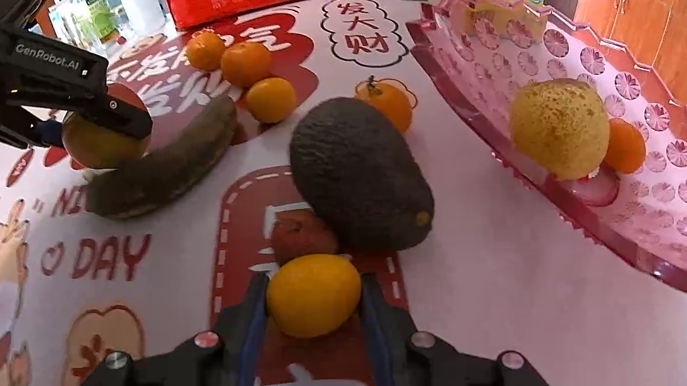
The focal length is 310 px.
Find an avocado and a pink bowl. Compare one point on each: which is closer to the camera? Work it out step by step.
Avocado: pixel (355, 169), depth ≈ 12.5 cm
Pink bowl: pixel (481, 46), depth ≈ 19.6 cm
Compare the depths: 12.5 < 19.6
Answer: avocado
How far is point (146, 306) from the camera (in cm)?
14.7
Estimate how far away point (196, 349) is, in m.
0.072
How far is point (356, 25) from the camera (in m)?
0.314
